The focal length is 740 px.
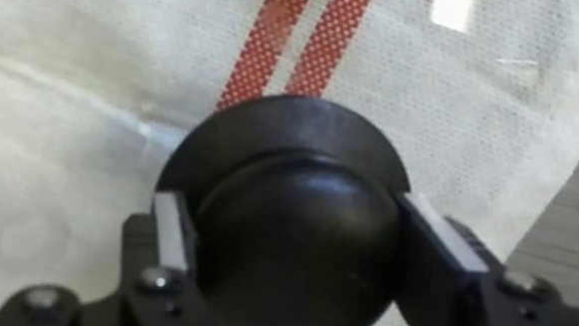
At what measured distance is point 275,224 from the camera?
0.507ft

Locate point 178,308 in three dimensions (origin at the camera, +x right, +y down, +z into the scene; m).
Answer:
(-0.018, 0.023, 0.117)

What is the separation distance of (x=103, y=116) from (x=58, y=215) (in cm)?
3.3

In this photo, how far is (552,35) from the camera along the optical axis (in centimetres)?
20.4

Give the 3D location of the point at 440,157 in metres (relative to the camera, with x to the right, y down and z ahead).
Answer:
(0.040, -0.002, 0.212)

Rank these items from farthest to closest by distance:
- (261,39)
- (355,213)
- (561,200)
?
(561,200) → (261,39) → (355,213)

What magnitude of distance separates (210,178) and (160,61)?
42mm

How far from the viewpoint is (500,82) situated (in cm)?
20.6

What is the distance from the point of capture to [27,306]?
110mm

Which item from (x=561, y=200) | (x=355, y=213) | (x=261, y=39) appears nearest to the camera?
(x=355, y=213)

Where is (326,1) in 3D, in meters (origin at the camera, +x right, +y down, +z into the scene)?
(0.009, -0.041, 0.191)

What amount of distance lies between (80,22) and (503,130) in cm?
11.6

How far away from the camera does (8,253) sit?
203 mm

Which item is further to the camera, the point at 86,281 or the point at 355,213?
the point at 86,281

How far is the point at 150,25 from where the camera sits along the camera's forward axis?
18.6 cm

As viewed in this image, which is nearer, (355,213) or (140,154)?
(355,213)

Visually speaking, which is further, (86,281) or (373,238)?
(86,281)

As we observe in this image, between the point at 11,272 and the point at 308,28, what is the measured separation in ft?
0.36

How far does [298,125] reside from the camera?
17.0 cm

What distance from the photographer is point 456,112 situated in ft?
0.68

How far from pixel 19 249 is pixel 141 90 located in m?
0.06

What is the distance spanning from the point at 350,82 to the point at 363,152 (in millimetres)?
33

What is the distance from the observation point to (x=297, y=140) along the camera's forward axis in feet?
0.55
